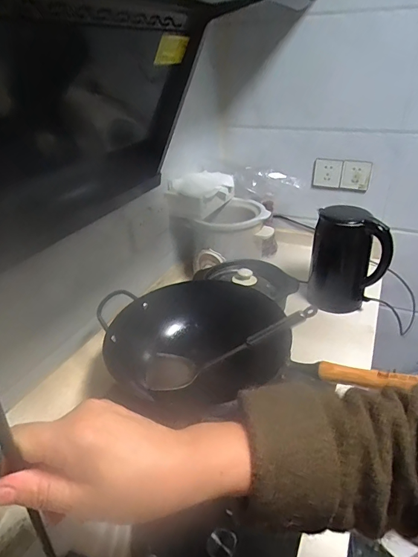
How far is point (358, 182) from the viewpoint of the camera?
1194 mm

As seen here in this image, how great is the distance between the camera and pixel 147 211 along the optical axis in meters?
0.956

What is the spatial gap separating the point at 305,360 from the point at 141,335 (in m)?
0.462

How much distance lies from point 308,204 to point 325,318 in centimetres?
42.8

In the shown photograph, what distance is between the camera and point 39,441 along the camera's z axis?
0.223m

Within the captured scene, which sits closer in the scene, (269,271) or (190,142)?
(269,271)

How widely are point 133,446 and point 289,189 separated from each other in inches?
42.86

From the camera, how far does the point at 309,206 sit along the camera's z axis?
126.3 cm

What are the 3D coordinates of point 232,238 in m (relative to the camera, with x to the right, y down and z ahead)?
(0.064, -0.110, 1.043)

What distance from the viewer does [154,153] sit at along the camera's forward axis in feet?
2.746

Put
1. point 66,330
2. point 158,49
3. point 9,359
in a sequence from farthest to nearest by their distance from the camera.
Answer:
point 66,330
point 9,359
point 158,49

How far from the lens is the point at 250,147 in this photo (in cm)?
140.4

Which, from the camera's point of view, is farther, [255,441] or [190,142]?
[190,142]

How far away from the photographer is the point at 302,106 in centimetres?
103.6

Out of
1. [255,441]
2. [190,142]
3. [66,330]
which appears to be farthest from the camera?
[190,142]

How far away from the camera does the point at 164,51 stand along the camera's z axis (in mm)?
622

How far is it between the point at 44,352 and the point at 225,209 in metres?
0.632

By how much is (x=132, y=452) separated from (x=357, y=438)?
0.515ft

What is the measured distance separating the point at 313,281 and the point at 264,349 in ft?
1.734

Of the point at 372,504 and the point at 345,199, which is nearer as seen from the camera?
the point at 372,504

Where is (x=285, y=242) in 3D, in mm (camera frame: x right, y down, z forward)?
(281, -132, 1392)

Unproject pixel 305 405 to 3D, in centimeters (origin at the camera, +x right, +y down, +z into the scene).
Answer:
(7.2, 9.5, 28.2)

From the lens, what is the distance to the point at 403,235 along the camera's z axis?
1.191 meters
